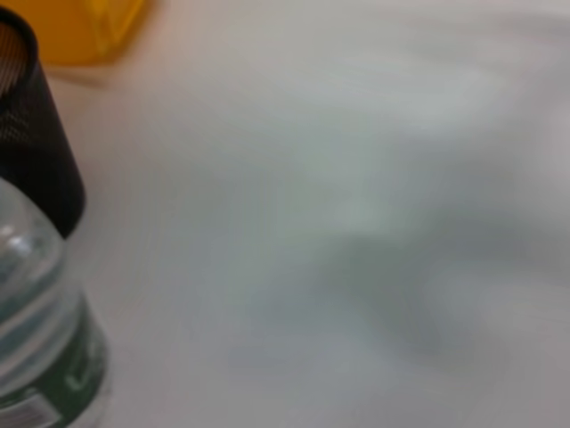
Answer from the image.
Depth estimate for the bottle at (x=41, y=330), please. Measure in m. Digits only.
0.167
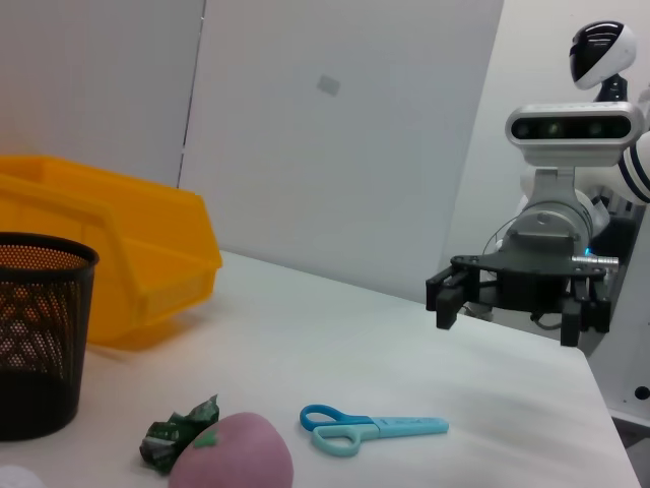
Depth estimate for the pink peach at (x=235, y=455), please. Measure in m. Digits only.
0.316
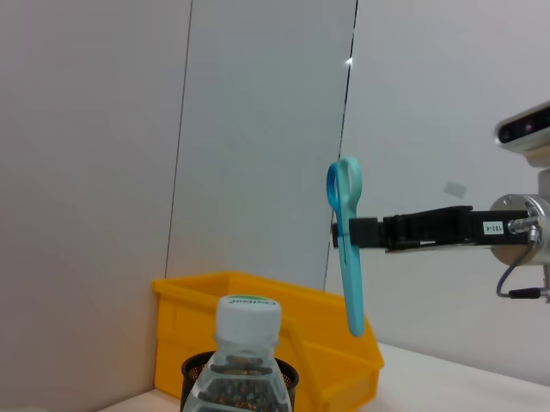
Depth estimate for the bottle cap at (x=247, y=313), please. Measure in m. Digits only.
0.240
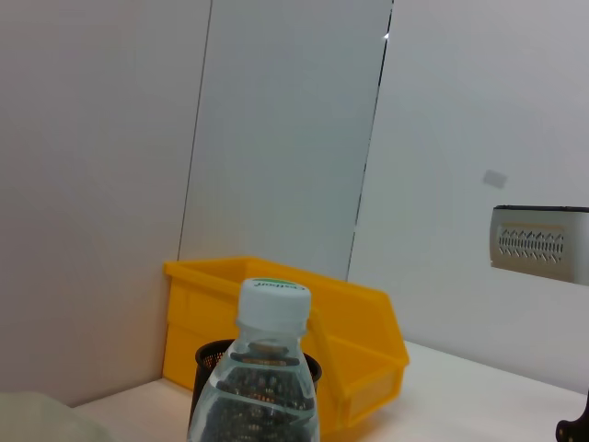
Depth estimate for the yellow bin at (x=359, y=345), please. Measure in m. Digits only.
0.578
